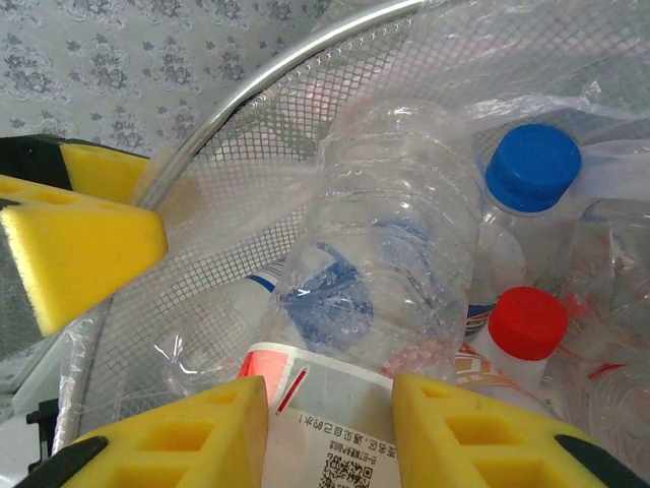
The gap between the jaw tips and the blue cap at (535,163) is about 11.3cm.
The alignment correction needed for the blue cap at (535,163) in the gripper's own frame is 7.7cm to the right and 3.7cm up.
